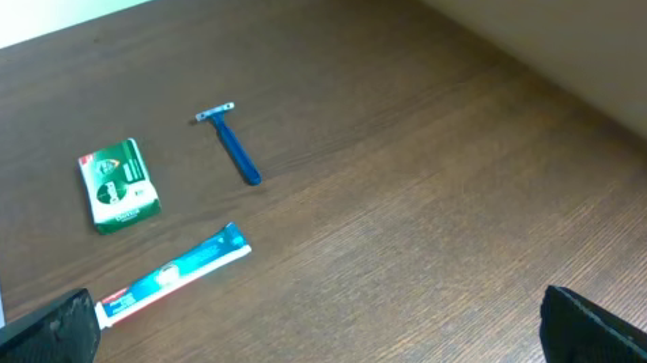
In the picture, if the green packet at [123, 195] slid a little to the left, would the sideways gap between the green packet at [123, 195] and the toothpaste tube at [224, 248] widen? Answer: Yes
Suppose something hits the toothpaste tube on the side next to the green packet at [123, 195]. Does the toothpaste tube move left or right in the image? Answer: Right
